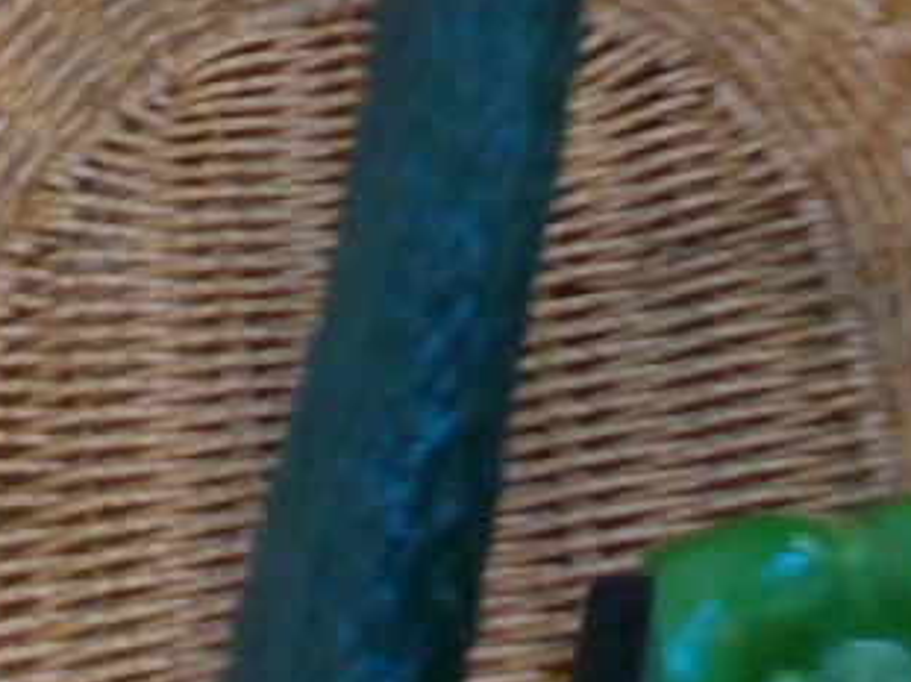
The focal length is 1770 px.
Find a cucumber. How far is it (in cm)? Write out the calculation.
Position in the image: (357, 612)
Opposite edges: (328, 301), (519, 347)
Span in pixels = √((519 − 328)² + (347 − 301)²) = 196 px
True span ≈ 3.2 cm
Depth = focal length × true span / span in pixels = 1770 × 3.2 / 196 = 28.9 cm
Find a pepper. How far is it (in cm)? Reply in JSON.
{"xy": [868, 677], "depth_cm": 24.8}
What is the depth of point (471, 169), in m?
0.289
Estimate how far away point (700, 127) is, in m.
0.356
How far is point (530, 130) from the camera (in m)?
0.295
